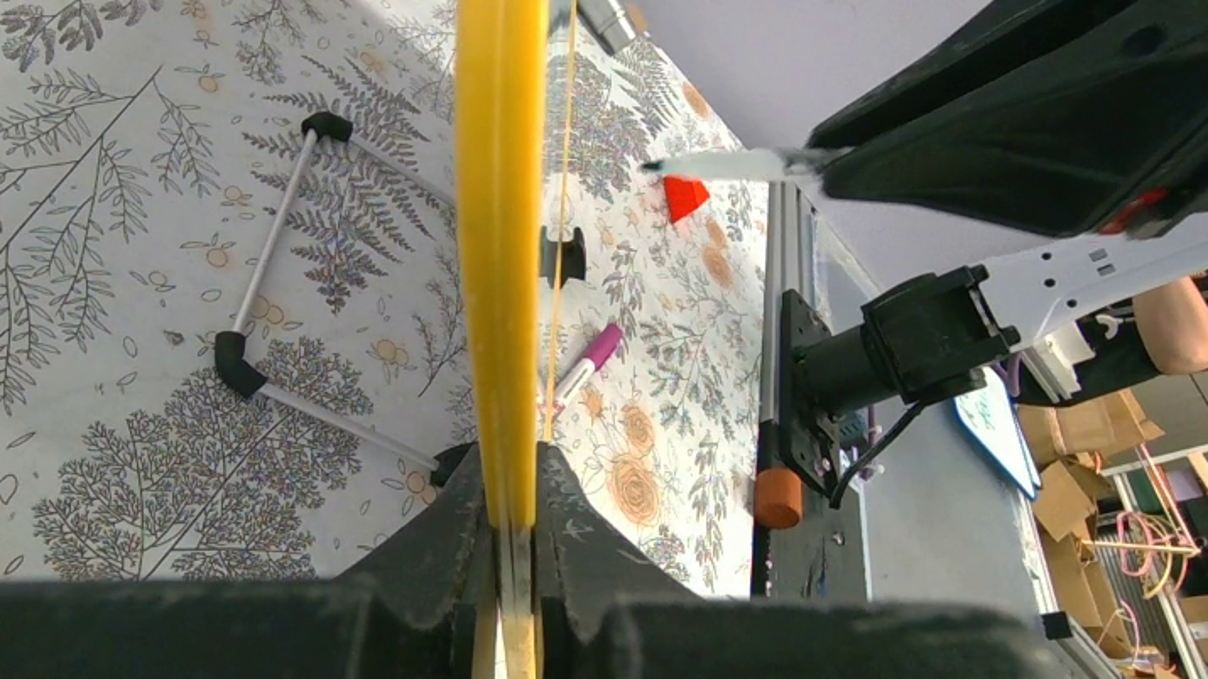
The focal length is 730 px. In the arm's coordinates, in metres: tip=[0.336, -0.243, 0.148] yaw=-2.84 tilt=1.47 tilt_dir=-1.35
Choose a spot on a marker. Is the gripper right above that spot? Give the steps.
Marker: pixel (602, 347)
Going straight down, the gripper lands at: (245, 602)
Gap right in the image: about 0.172 m
Gap up in the image: about 0.177 m
Image right, in the arm's axes = (cos(yaw), sin(yaw)) = (cos(-2.84), sin(-2.84)) = (-0.955, -0.297)
Image up, in the arm's axes = (-sin(yaw), cos(yaw)) = (0.297, -0.955)
Move = gap right * image right + gap up * image up = 0.172 * (-0.955, -0.297) + 0.177 * (0.297, -0.955) = (-0.112, -0.220) m
New position = tip + move = (0.336, -0.243) + (-0.112, -0.220) = (0.224, -0.463) m
Distance to move = sqrt((-0.112)^2 + (-0.220)^2) = 0.247 m
Lined up (within 0.02 m)? 0.247 >= 0.02, so no
